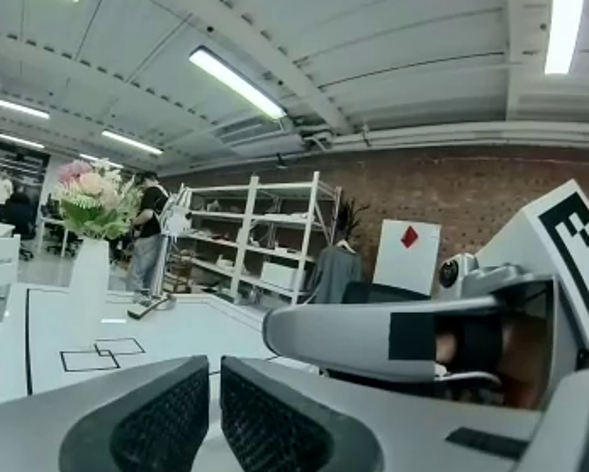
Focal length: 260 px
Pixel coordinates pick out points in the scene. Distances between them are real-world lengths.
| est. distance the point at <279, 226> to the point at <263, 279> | 1.0 m |
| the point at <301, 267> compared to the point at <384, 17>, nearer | The point at <384, 17> |
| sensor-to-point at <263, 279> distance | 3.1 m |
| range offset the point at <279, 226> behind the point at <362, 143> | 0.8 m |
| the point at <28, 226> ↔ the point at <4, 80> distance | 2.5 m |
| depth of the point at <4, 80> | 1.8 m |
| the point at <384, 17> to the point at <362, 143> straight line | 1.5 m |
